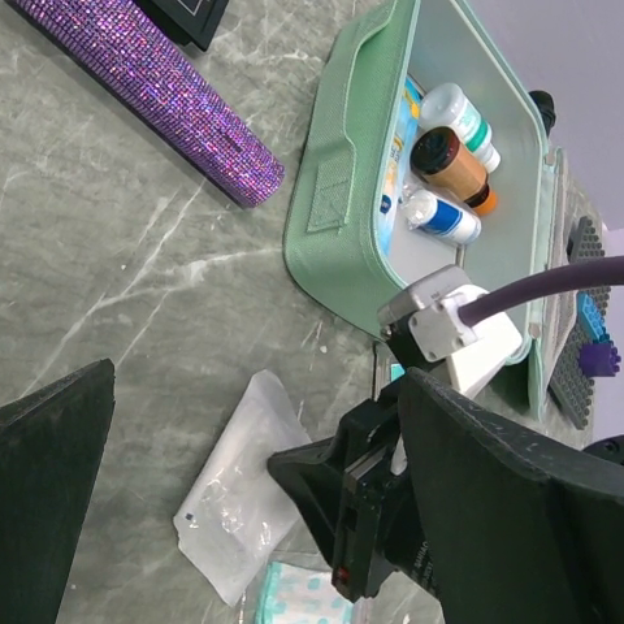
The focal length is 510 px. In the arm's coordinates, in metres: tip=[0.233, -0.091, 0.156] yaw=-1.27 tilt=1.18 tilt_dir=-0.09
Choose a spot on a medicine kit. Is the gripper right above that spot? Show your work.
Medicine kit: at (428, 44)
Going straight down, the gripper lands at: (65, 378)
Offset right in the image ≈ 0.259 m
Offset up in the image ≈ 0.288 m
Image right, in the arm's axes = (cos(yaw), sin(yaw)) = (cos(-1.27), sin(-1.27)) = (0.296, -0.955)
Image up, in the arm's axes = (-sin(yaw), cos(yaw)) = (0.955, 0.296)
Move = offset right * image right + offset up * image up = 0.259 * (0.296, -0.955) + 0.288 * (0.955, 0.296) = (0.352, -0.162) m
New position = tip + move = (0.233, -0.091) + (0.352, -0.162) = (0.585, -0.253) m
Distance to move = sqrt(0.352^2 + (-0.162)^2) = 0.387 m
Lined up (within 0.02 m)? 0.387 >= 0.02, so no
